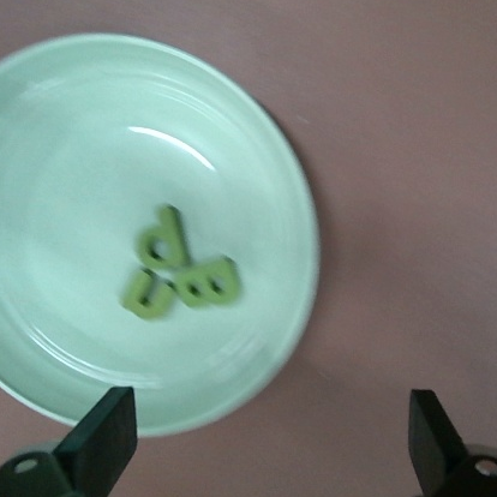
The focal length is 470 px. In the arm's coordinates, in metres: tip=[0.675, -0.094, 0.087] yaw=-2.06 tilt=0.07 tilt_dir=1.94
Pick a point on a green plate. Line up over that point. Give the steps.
Green plate: pixel (9, 341)
Spot straight below the gripper: (286, 345)
Error right in the image ≈ -0.152 m
Error up in the image ≈ -0.003 m
Image right, in the arm's axes = (cos(yaw), sin(yaw)) = (cos(-2.06), sin(-2.06)) = (-0.470, -0.883)
Image up, in the arm's axes = (-sin(yaw), cos(yaw)) = (0.883, -0.470)
Move = error right * image right + error up * image up = -0.152 * (-0.470, -0.883) + (-0.003) * (0.883, -0.470) = (0.069, 0.136) m
Goal = tip + move = (0.675, -0.094) + (0.069, 0.136) = (0.744, 0.042) m
Length of the move = sqrt(0.069^2 + 0.136^2) = 0.153 m
Already lined up (within 0.02 m)? 0.153 >= 0.02, so no
